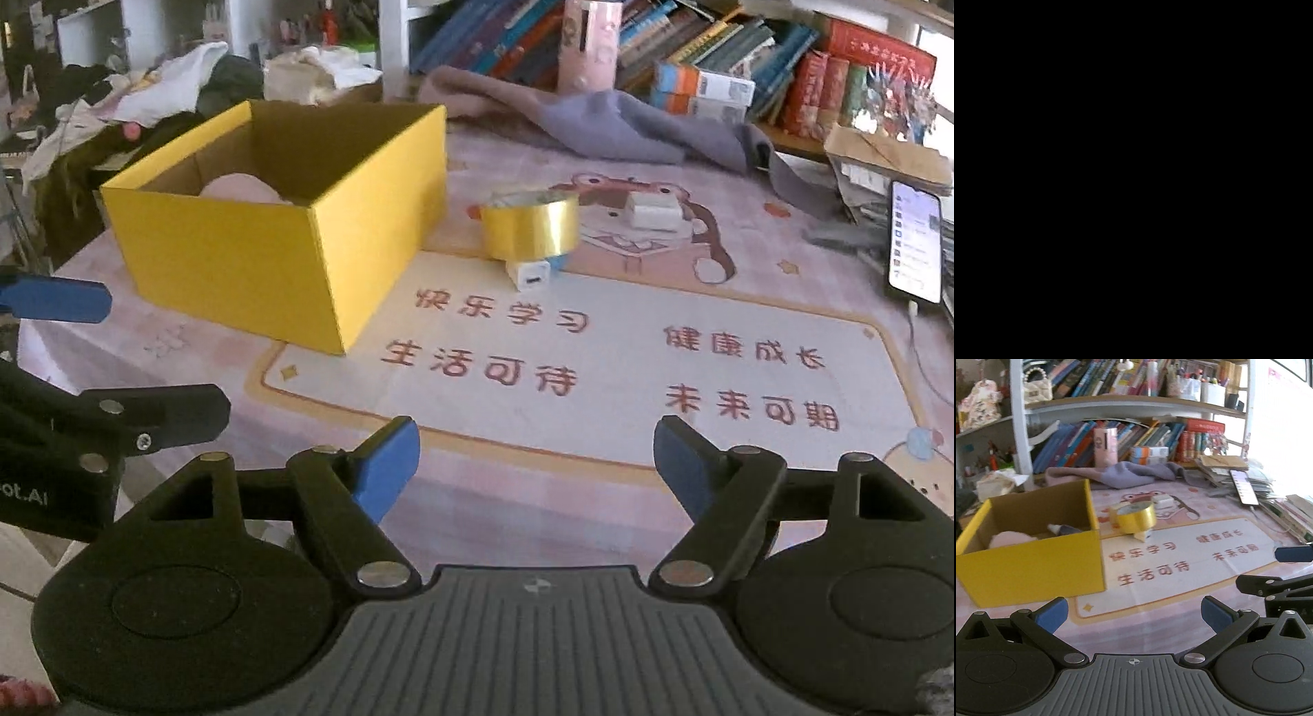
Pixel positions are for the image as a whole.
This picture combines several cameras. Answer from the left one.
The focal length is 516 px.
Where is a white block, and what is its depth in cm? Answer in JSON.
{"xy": [651, 208], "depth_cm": 49.7}
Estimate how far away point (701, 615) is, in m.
0.048
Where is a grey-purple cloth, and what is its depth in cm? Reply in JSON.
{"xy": [620, 126], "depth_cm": 63.0}
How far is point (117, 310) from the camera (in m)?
0.359
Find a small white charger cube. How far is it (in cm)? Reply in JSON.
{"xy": [528, 273], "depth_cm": 41.0}
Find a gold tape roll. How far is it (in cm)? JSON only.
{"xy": [528, 227], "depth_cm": 39.4}
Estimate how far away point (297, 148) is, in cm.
48.4
